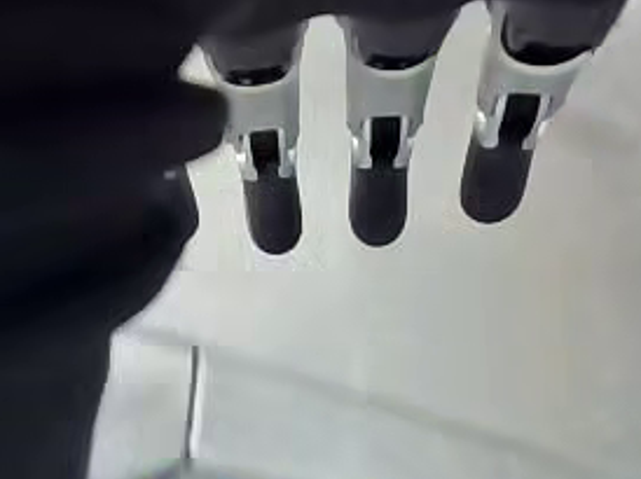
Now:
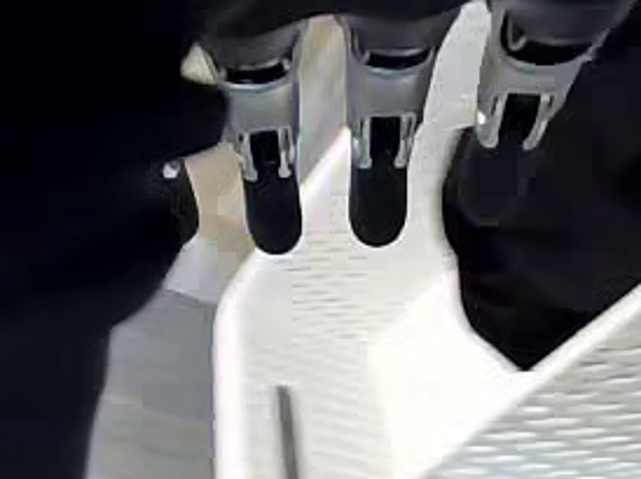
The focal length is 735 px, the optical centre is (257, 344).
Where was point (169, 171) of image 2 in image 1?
on the gripper
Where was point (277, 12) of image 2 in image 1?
on the gripper
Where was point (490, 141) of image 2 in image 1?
on the gripper
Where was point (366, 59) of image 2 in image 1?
on the gripper
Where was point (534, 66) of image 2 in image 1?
on the gripper
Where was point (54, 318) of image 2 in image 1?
on the gripper
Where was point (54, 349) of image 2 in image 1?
on the gripper
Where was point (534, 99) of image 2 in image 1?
on the gripper
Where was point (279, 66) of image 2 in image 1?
on the gripper
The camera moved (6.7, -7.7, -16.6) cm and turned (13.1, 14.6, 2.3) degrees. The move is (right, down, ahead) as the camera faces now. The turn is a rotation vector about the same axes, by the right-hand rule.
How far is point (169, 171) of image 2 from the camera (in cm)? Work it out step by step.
Match in image 1: it moves with the camera, so can't triangulate
Depth by eye ≈ 6.5 cm
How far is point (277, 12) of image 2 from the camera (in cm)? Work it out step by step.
Match in image 1: it moves with the camera, so can't triangulate
Depth by eye ≈ 7.5 cm
